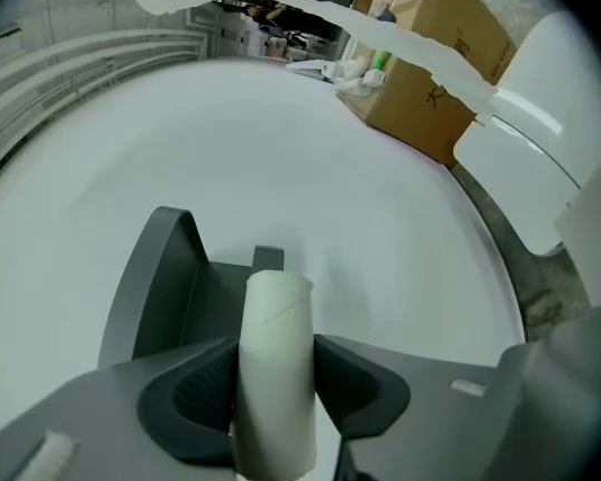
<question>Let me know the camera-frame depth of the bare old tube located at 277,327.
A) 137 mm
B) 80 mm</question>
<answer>B) 80 mm</answer>
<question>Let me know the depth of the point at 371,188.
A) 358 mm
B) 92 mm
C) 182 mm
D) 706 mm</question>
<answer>A) 358 mm</answer>
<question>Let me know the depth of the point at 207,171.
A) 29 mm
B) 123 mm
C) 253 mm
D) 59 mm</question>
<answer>C) 253 mm</answer>
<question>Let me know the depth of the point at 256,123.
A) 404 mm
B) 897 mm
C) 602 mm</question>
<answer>A) 404 mm</answer>
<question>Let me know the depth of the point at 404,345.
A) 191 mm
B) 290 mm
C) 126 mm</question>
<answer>A) 191 mm</answer>
